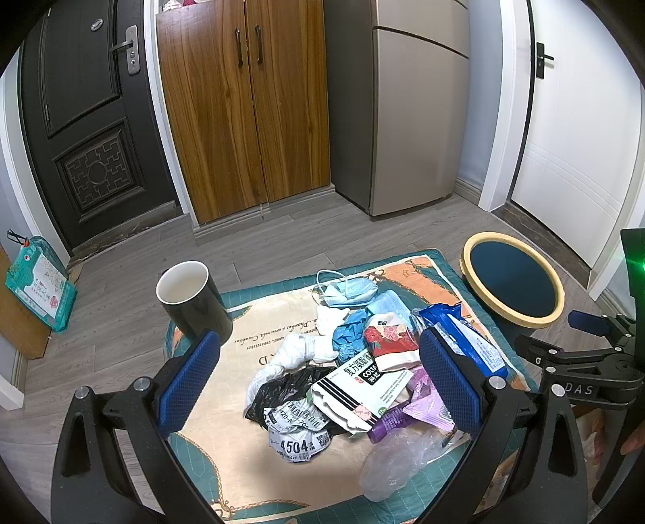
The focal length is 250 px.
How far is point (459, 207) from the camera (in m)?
1.086
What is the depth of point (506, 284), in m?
0.506
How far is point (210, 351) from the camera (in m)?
0.097
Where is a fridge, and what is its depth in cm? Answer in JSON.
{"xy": [397, 57], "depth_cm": 57.6}
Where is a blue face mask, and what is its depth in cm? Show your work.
Pixel: (357, 292)
Edge pixels: (341, 307), (347, 278)
Size in the image = √((347 − 341)² + (307 − 278)²) = 30 px
Actual size ≈ 4.8 cm
Distance = focal length × actual size ÷ size in the image = 250 × 4.8 ÷ 30 = 40.0 cm
